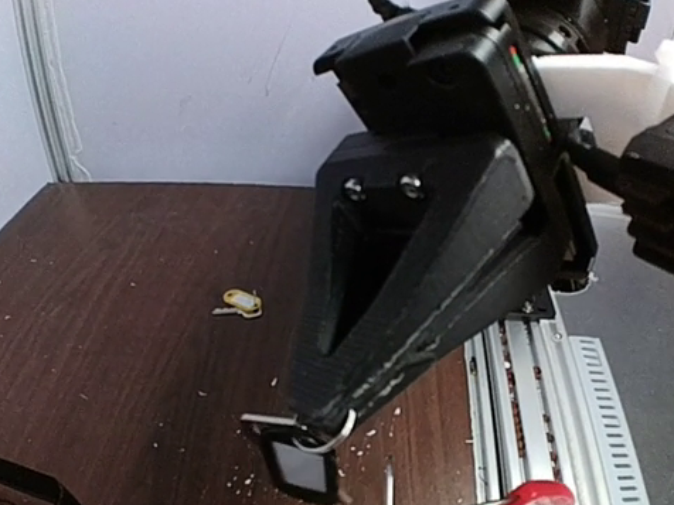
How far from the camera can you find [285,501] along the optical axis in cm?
33.2

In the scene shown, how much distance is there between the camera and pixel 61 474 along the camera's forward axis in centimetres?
33.7

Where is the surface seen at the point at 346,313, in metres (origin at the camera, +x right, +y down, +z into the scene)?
(0.002, 0.016, 0.125)

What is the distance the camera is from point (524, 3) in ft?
0.500

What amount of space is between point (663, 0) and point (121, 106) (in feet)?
2.832

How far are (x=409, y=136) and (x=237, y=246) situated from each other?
49.3cm

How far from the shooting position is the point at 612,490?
0.319 metres

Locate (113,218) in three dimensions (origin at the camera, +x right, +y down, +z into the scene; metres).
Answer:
(-0.332, -0.055, 0.660)

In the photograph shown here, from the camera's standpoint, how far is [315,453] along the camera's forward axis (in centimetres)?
10.7

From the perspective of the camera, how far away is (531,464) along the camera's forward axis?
351 mm

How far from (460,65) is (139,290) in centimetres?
51.3

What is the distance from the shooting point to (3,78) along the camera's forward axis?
621mm

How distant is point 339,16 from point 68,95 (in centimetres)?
49.1

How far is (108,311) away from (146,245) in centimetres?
12.7

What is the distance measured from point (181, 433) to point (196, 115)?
20.80 inches

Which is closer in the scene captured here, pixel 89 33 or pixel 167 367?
pixel 167 367

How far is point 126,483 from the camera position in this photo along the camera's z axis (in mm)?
338

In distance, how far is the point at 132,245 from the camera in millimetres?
603

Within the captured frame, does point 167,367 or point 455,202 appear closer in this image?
point 455,202

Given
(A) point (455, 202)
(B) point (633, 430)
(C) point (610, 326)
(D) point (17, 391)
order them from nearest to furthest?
1. (A) point (455, 202)
2. (B) point (633, 430)
3. (D) point (17, 391)
4. (C) point (610, 326)

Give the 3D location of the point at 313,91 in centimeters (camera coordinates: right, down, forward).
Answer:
(-3.8, -24.3, 69.2)

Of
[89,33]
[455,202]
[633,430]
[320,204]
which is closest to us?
[455,202]
